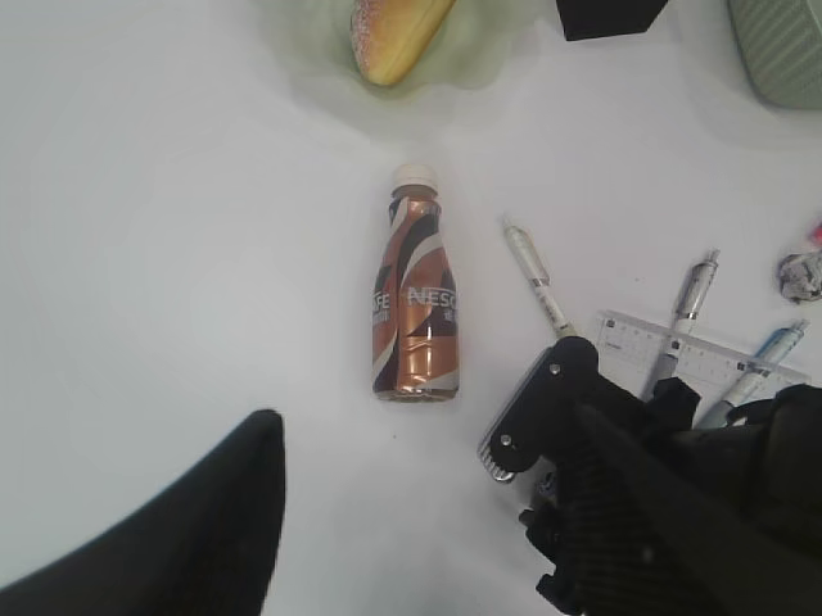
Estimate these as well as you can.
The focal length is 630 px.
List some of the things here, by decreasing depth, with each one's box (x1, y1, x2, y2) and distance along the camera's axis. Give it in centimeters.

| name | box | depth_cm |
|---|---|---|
| clear glass bowl | [254, 0, 550, 137] | 49.5 |
| pen | [642, 250, 719, 400] | 47.9 |
| green plastic basket | [730, 0, 822, 109] | 47.8 |
| pen | [696, 320, 809, 429] | 47.4 |
| pen | [502, 217, 577, 339] | 47.0 |
| clear plastic ruler | [590, 311, 809, 416] | 47.0 |
| bread roll | [351, 0, 455, 86] | 45.2 |
| brown coffee bottle | [372, 164, 459, 402] | 39.6 |

